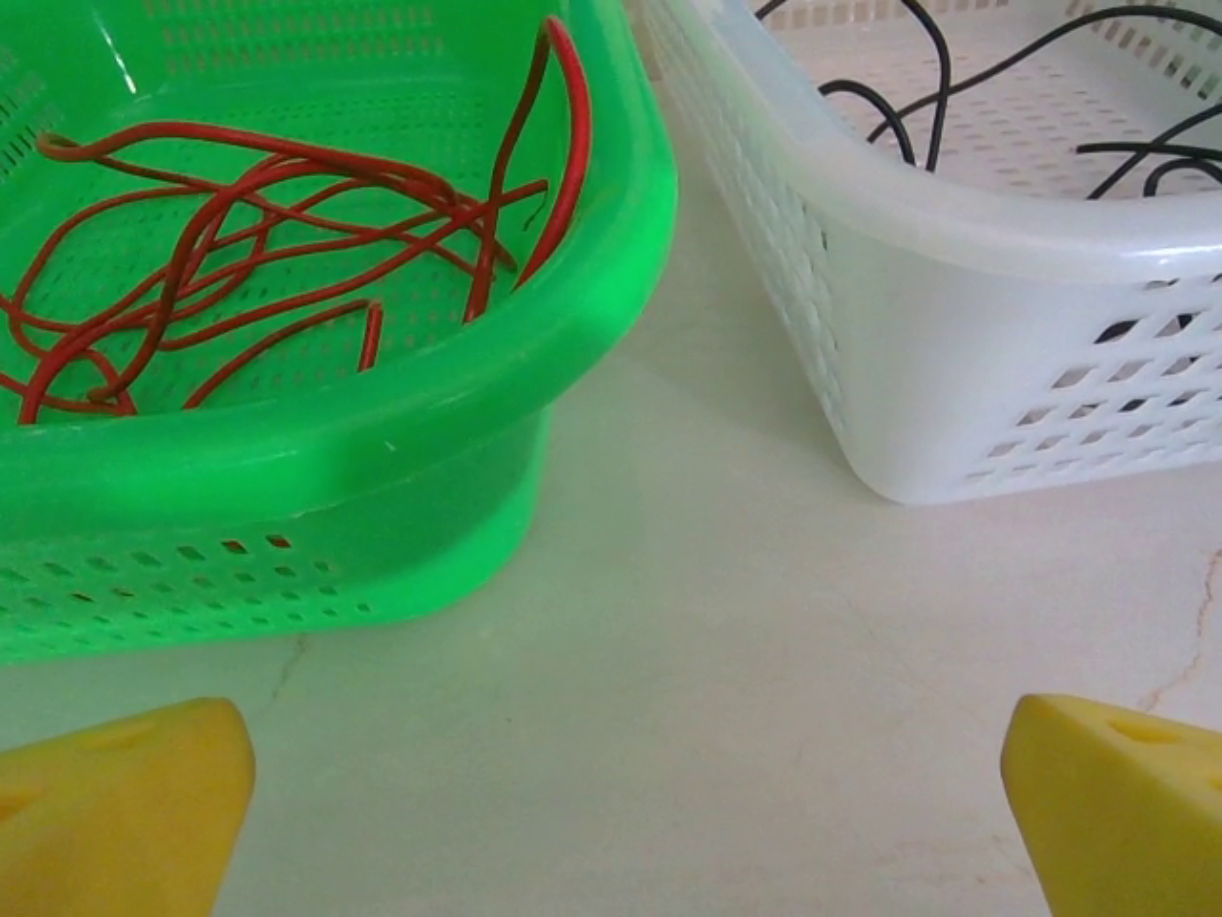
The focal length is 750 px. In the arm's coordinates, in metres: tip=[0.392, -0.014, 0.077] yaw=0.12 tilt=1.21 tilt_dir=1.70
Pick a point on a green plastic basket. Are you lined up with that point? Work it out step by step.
Green plastic basket: pixel (329, 495)
Where the gripper would land if lowered vertically: (634, 877)
Offset right in the image ≈ -0.034 m
Offset up in the image ≈ 0.018 m
Image right, in the arm's axes = (cos(yaw), sin(yaw)) = (cos(0.12), sin(0.12)) = (0.993, 0.120)
Image up, in the arm's axes = (-sin(yaw), cos(yaw)) = (-0.120, 0.993)
Move = offset right · image right + offset up · image up = -0.034 · (0.993, 0.120) + 0.018 · (-0.120, 0.993) = (-0.036, 0.014) m
New position = tip + move = (0.392, -0.014) + (-0.036, 0.014) = (0.356, 0.000) m
Length of the move = √((-0.036)² + 0.014²) = 0.039 m
Lined up (within 0.02 m)? 0.039 ≥ 0.02, so no
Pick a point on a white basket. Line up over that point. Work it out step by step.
White basket: pixel (999, 333)
Where the gripper would land if lowered vertically: (634, 877)
Offset right in the image ≈ 0.059 m
Offset up in the image ≈ 0.055 m
Image right, in the arm's axes = (cos(yaw), sin(yaw)) = (cos(0.12), sin(0.12)) = (0.993, 0.120)
Image up, in the arm's axes = (-sin(yaw), cos(yaw)) = (-0.120, 0.993)
Move = offset right · image right + offset up · image up = 0.059 · (0.993, 0.120) + 0.055 · (-0.120, 0.993) = (0.052, 0.062) m
New position = tip + move = (0.392, -0.014) + (0.052, 0.062) = (0.444, 0.048) m
Length of the move = √(0.052² + 0.062²) = 0.081 m
Lined up before moving (within 0.02 m)? 0.081 ≥ 0.02, so no
